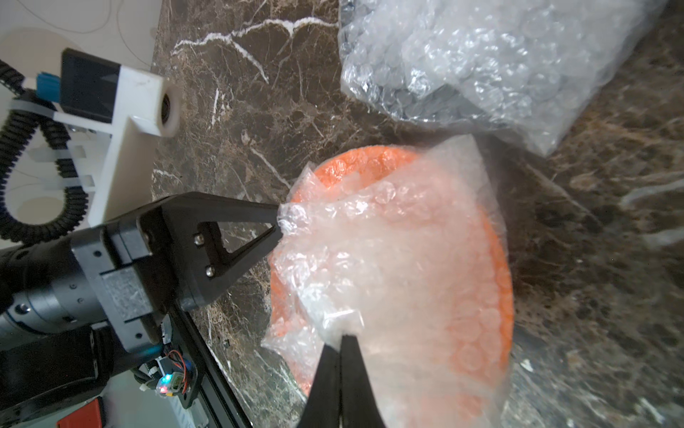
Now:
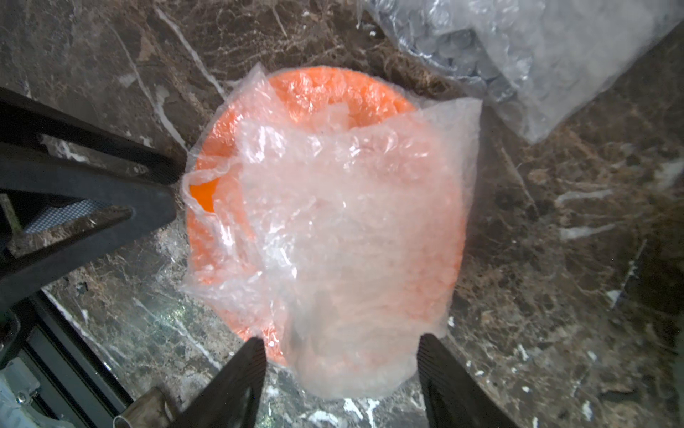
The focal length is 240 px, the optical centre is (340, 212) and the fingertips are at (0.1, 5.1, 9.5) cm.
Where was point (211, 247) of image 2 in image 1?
[283, 304]
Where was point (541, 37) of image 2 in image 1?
[505, 70]
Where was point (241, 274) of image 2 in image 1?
[296, 328]
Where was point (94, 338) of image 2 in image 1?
[234, 384]
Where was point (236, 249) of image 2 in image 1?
[295, 304]
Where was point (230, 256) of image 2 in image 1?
[292, 311]
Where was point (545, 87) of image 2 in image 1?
[527, 106]
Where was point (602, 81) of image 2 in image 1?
[594, 77]
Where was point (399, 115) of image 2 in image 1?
[400, 168]
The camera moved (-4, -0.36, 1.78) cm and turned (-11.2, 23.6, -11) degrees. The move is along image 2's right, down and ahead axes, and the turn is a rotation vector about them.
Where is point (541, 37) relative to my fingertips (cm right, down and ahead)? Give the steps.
Same point in image 1: (505, 70)
Lens distortion: small
With the camera's turn undone = (505, 70) rotated by (11.2, -23.6, 11) degrees = (422, 59)
Disparity in x = 422 - 541 = -119 px
Pixels from centre = 422 - 340 = 82 px
Depth = (focal length * move right - pixels from centre * move ahead) / disparity = (240 * (-4) - 82 * 1.78) / (-119) = (-960 - 145.96) / (-119) = -1105.96 / (-119) = 9.3 cm
Right of the camera ~ 7.9 cm
Down from the camera ~ -6.3 cm
From the fingertips = (right, down, depth) - fingertips = (7.9, -6.3, 9.3) - (0.1, 5.1, 9.5) = (7.8, -11.4, -0.2) cm
Would the fingertips close on that exact spot? no
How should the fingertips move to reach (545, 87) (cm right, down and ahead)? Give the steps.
Same point in image 1: (527, 106)
Lens distortion: small
With the camera's turn undone = (527, 106) rotated by (11.2, -23.6, 11) degrees = (428, 100)
Disparity in x = 428 - 545 = -117 px
Pixels from centre = 428 - 340 = 88 px
Depth = (focal length * move right - pixels from centre * move ahead) / disparity = (240 * (-4) - 88 * 1.78) / (-117) = (-960 - 156.64) / (-117) = -1116.64 / (-117) = 9.5 cm
Right of the camera ~ 8.1 cm
Down from the camera ~ -4.6 cm
From the fingertips = (right, down, depth) - fingertips = (8.1, -4.6, 9.5) - (0.1, 5.1, 9.5) = (8.0, -9.7, 0.0) cm
Would the fingertips close on that exact spot? no
